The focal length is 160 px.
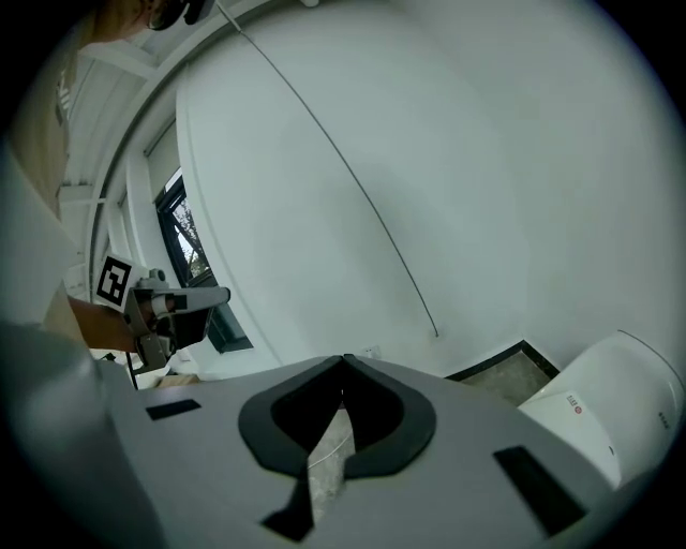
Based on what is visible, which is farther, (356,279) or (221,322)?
(221,322)

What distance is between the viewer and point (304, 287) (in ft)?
2.169

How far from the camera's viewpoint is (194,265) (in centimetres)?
94.0

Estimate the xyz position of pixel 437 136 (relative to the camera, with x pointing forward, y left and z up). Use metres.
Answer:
(0.463, -0.355, 0.524)

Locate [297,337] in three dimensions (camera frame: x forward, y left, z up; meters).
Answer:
(0.729, 0.231, -0.309)

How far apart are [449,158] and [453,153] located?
0.030 meters

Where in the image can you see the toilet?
[611, 413]

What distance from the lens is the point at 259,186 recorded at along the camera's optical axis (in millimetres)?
571

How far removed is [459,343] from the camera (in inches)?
26.48

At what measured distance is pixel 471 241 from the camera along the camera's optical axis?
55.2 cm

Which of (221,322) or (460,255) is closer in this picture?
(460,255)

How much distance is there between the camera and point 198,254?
917 millimetres

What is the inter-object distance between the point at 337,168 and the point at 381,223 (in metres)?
0.261

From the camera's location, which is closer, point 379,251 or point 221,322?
point 379,251

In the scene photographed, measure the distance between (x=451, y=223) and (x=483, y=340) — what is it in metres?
0.642

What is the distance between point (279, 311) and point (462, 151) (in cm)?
103.5

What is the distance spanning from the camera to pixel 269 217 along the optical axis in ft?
1.970

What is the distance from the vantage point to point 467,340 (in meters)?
0.666
